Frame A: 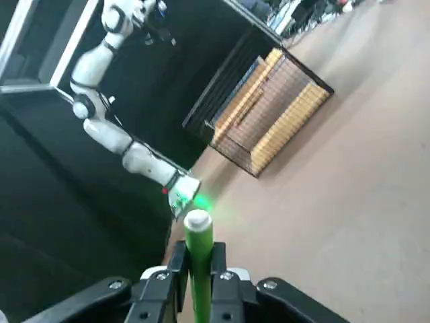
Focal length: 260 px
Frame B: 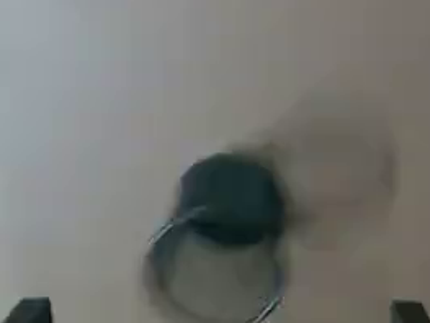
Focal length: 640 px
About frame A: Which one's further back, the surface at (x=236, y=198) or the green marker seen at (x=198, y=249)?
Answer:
The surface at (x=236, y=198) is the more distant one.
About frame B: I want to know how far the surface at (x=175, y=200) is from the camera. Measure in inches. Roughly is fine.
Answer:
The depth is 18 inches.
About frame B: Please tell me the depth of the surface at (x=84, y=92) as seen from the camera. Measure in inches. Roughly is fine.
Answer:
Close to 18 inches.
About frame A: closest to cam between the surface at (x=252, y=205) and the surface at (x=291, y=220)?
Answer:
The surface at (x=291, y=220), I think.
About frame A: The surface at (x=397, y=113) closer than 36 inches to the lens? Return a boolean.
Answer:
True
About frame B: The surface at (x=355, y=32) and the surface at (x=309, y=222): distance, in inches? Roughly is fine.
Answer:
I'd say 6 inches.
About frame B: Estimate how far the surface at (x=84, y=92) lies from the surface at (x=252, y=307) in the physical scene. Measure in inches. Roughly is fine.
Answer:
About 8 inches apart.
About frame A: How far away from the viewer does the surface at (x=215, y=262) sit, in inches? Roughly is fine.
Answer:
About 5 inches from the camera.
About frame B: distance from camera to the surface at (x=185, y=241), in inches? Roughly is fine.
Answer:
17 inches.
